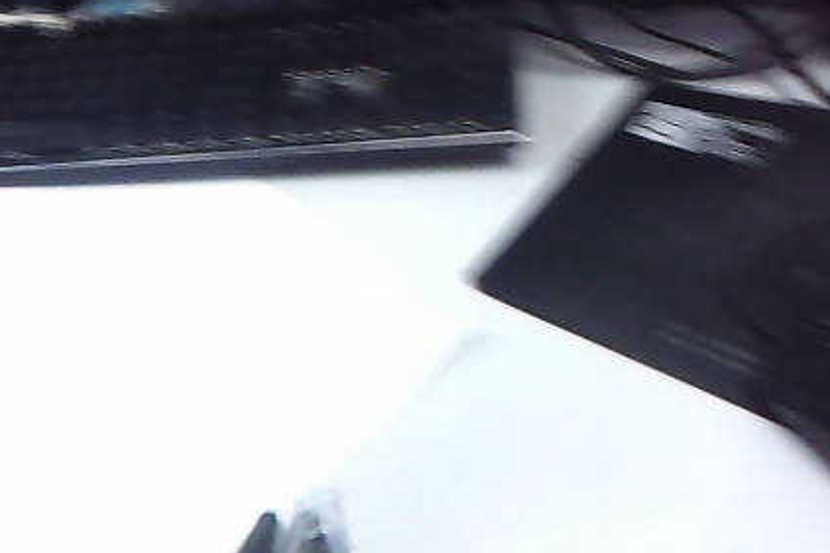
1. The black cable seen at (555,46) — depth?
24.1 inches
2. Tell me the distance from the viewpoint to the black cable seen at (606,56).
23.0 inches
